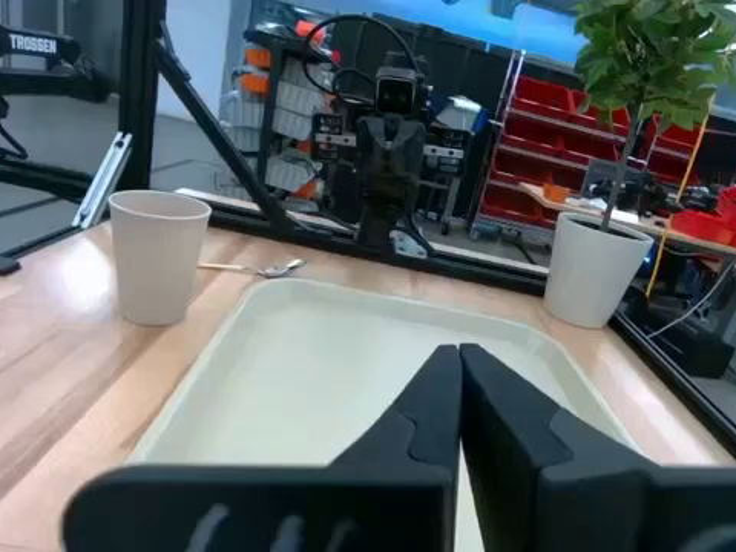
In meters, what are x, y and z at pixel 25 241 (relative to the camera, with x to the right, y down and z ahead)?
(-0.372, -0.037, 0.568)

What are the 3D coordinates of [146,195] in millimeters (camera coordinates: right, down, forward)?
(-198, -72, 463)

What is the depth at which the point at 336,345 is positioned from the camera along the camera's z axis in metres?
0.479

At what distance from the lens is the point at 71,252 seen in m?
0.558

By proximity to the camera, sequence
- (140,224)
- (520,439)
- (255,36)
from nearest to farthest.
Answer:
(520,439), (140,224), (255,36)

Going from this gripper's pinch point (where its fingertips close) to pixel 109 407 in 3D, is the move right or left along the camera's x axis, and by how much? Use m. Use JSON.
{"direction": "left", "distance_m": 0.189}

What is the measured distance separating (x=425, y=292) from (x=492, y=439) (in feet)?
1.952

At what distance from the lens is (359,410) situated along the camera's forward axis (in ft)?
1.269

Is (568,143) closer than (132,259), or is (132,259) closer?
(132,259)

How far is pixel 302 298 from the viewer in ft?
1.817

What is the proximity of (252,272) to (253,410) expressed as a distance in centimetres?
26.9

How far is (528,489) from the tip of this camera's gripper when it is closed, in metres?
0.049

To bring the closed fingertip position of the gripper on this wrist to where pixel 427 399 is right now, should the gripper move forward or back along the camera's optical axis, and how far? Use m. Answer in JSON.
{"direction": "back", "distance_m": 0.032}

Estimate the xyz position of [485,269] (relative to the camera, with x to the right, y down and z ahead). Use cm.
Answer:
(18.6, -1.1, 77.3)

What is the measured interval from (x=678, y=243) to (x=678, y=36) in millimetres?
1985

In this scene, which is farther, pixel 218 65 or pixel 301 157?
pixel 218 65

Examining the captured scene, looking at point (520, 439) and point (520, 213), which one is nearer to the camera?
point (520, 439)

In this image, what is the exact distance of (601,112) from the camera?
1.895 ft

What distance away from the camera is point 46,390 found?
0.345 metres

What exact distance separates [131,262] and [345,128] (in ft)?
0.902

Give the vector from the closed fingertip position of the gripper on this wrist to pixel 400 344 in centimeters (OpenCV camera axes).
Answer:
(1.6, 5.1, 40.1)

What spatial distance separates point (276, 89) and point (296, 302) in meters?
2.224

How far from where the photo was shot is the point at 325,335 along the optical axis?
496 millimetres

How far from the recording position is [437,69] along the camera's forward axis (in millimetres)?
3980

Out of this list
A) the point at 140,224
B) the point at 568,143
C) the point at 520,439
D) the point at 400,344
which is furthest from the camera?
the point at 568,143

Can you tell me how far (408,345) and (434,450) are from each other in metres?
0.451

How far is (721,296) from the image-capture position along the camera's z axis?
3.038 m
